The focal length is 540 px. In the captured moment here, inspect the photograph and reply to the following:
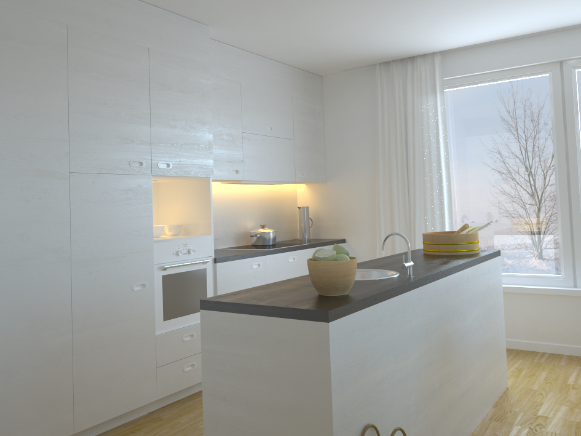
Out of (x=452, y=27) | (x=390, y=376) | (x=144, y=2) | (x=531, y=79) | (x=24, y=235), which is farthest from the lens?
(x=531, y=79)

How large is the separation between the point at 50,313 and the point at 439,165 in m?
3.55

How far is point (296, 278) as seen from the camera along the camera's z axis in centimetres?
276

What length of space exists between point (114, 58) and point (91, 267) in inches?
50.6

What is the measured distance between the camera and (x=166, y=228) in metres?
4.11

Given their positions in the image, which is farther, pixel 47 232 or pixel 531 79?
pixel 531 79

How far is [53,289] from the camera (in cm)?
300

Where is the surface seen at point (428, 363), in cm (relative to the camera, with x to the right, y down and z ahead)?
(66, 69, 265)

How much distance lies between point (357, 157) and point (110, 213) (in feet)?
9.75

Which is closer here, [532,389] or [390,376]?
[390,376]

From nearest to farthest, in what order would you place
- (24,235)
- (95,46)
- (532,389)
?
(24,235)
(95,46)
(532,389)

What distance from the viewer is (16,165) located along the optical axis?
2.82 meters

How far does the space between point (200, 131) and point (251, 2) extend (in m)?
0.98

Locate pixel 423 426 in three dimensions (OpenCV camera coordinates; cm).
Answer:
(61, 95, 257)

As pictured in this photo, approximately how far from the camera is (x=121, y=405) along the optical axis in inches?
133

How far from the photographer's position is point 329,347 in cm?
189

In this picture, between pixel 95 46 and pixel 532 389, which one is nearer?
pixel 95 46

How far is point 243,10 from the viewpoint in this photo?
374 cm

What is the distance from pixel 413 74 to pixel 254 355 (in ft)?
12.7

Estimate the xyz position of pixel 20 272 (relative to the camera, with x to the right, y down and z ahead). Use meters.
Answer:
(-1.40, 0.28, 2.84)

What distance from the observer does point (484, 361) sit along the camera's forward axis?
11.2ft

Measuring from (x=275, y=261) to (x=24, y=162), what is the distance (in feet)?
7.66

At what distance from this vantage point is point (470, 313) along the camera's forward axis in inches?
127
